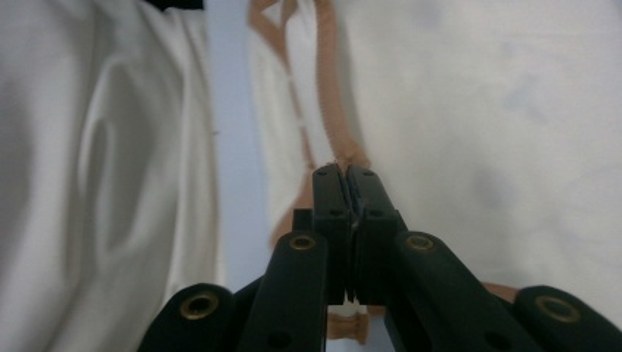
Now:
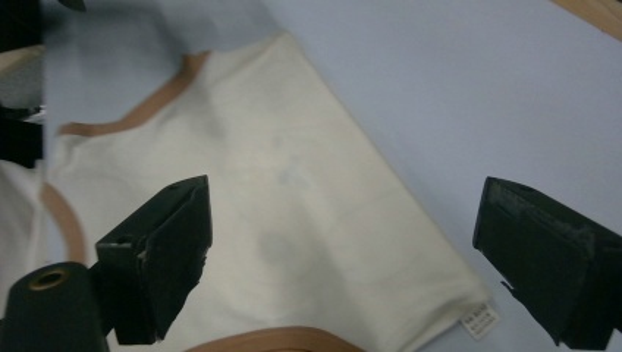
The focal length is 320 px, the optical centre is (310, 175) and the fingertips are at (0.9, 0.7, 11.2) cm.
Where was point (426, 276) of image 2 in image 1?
out of view
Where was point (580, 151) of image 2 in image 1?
out of view
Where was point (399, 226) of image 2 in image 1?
out of view
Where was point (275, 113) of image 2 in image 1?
[509, 8]
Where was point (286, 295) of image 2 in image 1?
[505, 249]
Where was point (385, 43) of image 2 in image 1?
out of view
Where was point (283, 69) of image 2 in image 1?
out of view
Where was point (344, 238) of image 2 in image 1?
[587, 198]
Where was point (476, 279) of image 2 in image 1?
out of view
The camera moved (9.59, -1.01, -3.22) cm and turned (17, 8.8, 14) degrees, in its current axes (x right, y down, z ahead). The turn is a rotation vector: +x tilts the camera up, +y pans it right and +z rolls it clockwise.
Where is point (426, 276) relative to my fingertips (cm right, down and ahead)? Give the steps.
Match in image 1: out of view, so can't triangulate
Estimated depth ≈ 18.7 cm
Right of the camera = (x - centre x) * depth / focal length = (426 - 310) * 18.7 / 320 = 6.8 cm
Down from the camera = (y - centre y) * depth / focal length = (276 - 175) * 18.7 / 320 = 5.9 cm
Offset = (right, down, depth) - fingertips = (6.8, 5.9, 18.7) - (0.9, 0.7, 11.2) = (5.9, 5.2, 7.5) cm
Between the fingers? no
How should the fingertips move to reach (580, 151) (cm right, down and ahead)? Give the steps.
Match in image 1: out of view, so can't triangulate
Estimated depth ≈ 22.9 cm
Right of the camera ≈ 19.5 cm
Down from the camera ≈ -1.7 cm
Offset = (right, down, depth) - fingertips = (19.5, -1.7, 22.9) - (0.9, 0.7, 11.2) = (18.6, -2.4, 11.7) cm
Between the fingers? no
